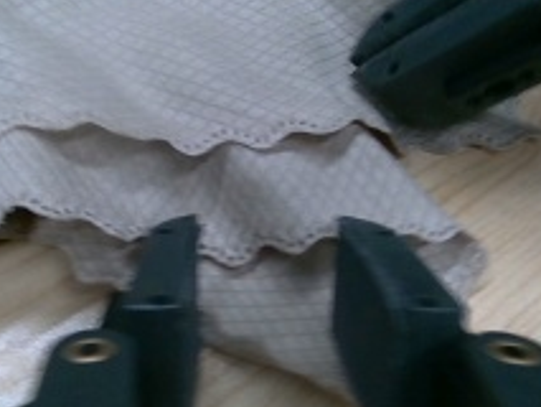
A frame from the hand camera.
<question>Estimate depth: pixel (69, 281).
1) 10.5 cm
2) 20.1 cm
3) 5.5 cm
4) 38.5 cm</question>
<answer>1</answer>
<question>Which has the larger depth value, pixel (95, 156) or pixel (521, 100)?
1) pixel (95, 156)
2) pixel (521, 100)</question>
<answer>2</answer>
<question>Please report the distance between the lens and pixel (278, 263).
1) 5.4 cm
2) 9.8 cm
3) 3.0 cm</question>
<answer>2</answer>
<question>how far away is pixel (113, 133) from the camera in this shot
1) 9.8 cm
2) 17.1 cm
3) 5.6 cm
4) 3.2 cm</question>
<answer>1</answer>
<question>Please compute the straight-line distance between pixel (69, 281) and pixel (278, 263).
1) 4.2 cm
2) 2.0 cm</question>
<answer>1</answer>
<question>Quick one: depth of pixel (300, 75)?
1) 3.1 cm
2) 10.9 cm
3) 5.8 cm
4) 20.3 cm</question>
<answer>2</answer>
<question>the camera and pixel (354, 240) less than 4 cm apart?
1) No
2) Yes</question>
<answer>1</answer>
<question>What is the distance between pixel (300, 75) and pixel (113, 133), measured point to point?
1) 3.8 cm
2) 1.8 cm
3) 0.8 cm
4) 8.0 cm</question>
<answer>1</answer>
